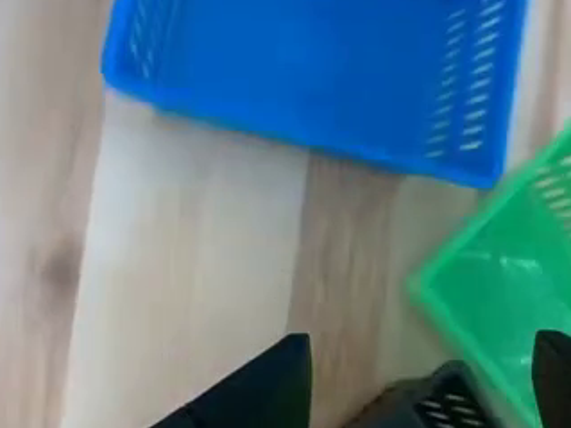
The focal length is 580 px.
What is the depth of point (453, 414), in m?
0.258
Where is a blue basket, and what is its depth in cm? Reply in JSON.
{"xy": [324, 38], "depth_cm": 27.0}
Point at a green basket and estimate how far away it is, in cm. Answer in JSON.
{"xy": [564, 262], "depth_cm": 31.6}
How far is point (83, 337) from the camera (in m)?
0.232
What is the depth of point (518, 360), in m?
0.304
